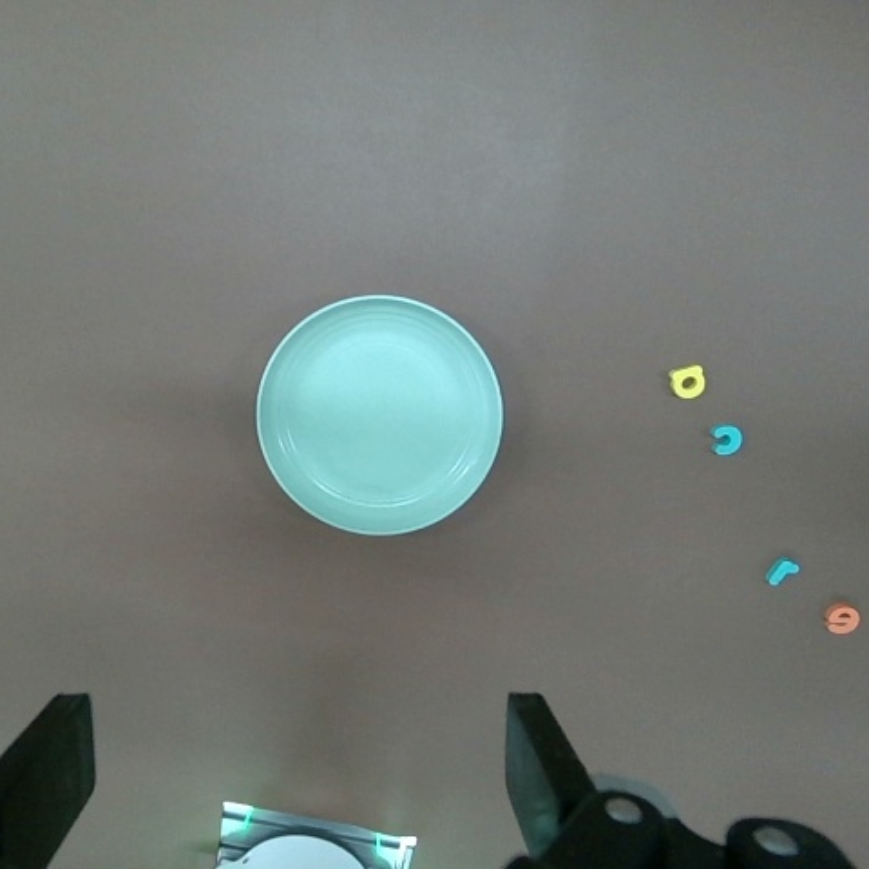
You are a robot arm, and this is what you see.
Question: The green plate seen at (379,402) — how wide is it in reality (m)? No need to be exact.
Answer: 0.20 m.

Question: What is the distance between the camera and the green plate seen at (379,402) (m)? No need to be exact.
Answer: 0.58 m.

